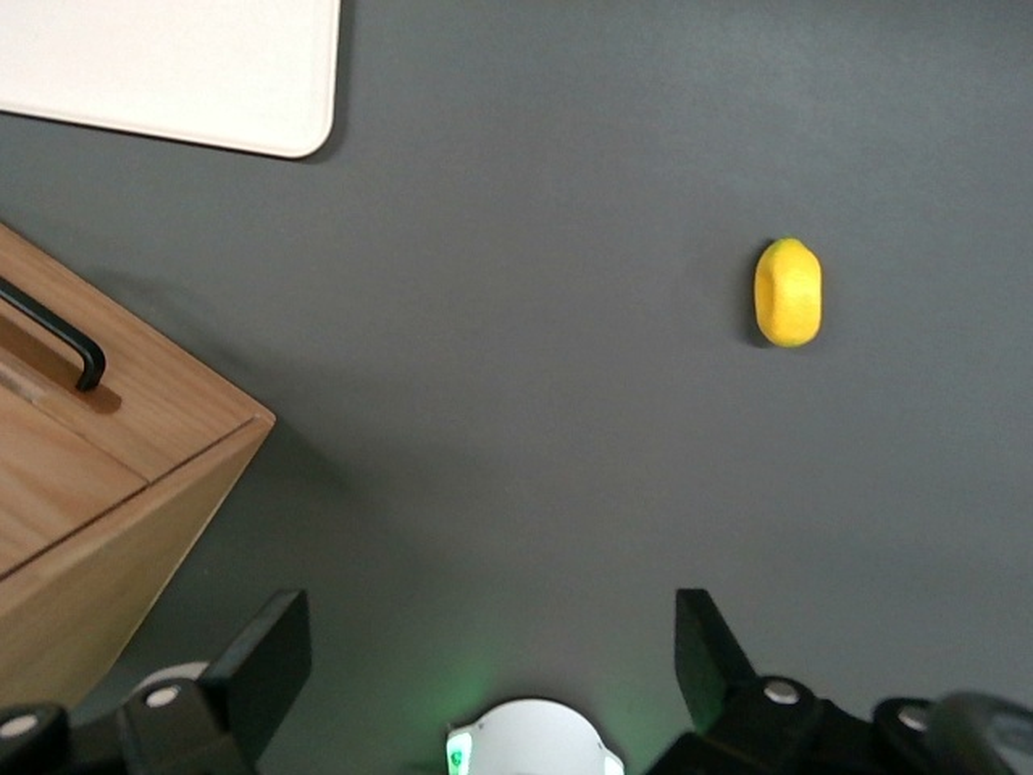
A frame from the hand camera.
The lemon has a width of 5.0 cm.
Tip to tip, the lemon measures about 8.4 cm.
